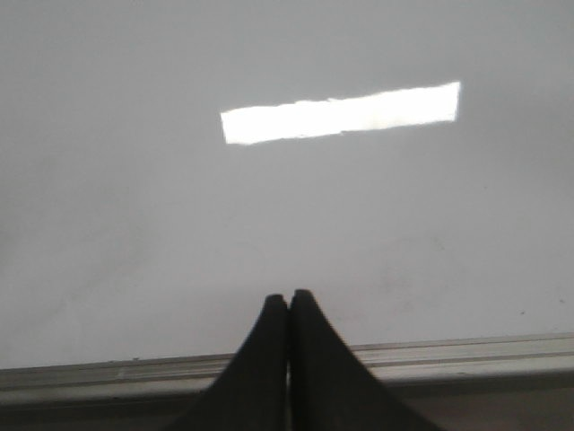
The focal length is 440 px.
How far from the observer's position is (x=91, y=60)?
0.976 feet

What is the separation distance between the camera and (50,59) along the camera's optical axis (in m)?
0.300

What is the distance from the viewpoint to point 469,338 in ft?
0.780

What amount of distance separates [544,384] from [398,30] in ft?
0.730

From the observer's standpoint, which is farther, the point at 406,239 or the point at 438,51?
the point at 438,51

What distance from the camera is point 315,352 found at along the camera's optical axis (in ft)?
0.275

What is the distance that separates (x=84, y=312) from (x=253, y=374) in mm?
212

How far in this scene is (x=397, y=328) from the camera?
24.2 centimetres

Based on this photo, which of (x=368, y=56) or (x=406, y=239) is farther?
(x=368, y=56)

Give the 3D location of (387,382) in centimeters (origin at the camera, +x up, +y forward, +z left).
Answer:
(-9.3, 23.2, -5.1)

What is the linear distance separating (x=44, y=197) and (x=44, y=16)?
0.434ft

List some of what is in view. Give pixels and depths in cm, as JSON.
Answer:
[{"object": "whiteboard", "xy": [135, 225], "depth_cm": 26.6}]

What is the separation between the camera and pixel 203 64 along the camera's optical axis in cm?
29.1

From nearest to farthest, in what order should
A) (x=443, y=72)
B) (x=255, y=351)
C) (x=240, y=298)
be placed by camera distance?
1. (x=255, y=351)
2. (x=240, y=298)
3. (x=443, y=72)

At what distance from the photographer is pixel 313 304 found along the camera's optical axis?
10.6 centimetres

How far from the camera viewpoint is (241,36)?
0.294 metres

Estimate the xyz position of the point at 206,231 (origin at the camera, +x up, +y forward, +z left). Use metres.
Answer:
(-0.015, 0.262, 0.050)

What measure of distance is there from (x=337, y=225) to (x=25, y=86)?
8.96 inches
